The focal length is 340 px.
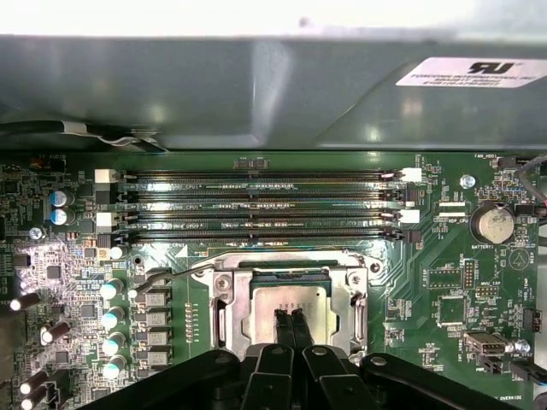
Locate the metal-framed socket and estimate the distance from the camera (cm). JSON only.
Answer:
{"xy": [223, 295], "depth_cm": 18.0}

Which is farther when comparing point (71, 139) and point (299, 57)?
point (71, 139)

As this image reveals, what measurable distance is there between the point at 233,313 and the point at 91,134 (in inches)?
4.23

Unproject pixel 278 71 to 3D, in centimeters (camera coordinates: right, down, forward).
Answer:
(0.1, -3.1, 7.4)

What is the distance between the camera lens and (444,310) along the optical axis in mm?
191

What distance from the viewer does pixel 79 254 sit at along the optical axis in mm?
177

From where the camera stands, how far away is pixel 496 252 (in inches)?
7.53

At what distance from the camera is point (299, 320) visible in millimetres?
161

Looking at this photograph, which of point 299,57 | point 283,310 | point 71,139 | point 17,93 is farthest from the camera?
point 283,310

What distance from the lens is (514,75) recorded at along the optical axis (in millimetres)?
73

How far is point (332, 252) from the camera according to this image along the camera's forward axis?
18.4 cm

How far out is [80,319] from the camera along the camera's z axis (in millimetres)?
179

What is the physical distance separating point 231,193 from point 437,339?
14.3cm

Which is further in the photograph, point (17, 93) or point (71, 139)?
point (71, 139)

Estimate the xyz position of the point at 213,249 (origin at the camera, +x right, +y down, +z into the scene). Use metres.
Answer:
(-0.031, 0.021, 0.181)

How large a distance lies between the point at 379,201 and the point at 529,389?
14.5 cm

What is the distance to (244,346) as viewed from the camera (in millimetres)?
177

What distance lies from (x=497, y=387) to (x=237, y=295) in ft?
0.533
